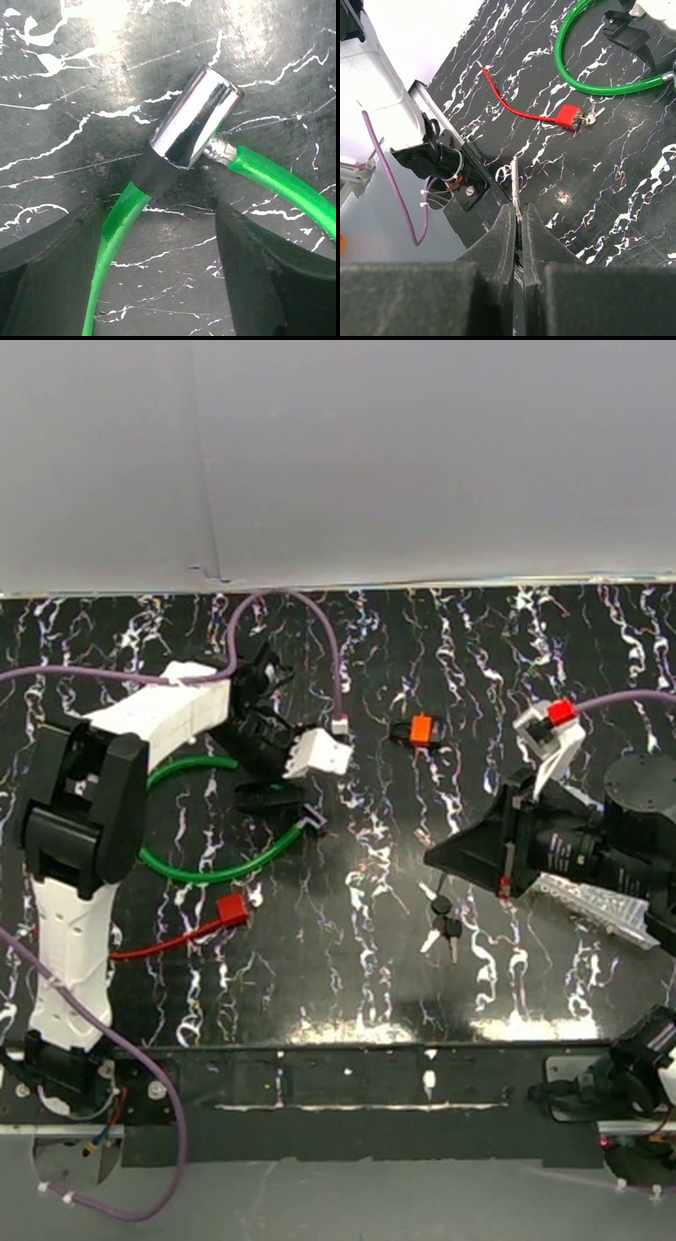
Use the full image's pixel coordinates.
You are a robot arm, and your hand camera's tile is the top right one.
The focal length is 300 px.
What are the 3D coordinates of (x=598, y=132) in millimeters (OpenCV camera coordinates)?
(131, -52, 433)

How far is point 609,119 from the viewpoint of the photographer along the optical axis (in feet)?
1.400

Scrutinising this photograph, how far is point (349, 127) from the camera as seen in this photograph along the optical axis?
2.579ft

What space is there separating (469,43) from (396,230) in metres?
0.454

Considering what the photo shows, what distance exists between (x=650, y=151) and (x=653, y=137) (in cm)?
2.0

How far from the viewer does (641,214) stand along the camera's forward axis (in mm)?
364

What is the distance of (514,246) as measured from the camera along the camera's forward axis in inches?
3.71

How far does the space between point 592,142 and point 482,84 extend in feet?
0.967

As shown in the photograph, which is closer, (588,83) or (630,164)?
(630,164)

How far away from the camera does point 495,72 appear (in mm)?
616

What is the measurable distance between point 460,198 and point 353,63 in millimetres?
301

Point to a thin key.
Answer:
(513, 184)

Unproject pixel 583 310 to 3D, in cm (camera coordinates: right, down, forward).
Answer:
(0.8, 1.5, 3.0)

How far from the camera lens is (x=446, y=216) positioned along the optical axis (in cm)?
58.9

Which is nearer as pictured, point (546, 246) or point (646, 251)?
point (546, 246)

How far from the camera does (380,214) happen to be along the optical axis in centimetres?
74.6

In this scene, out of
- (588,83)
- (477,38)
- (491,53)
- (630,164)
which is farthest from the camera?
(477,38)

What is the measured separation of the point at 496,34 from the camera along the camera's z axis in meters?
0.649
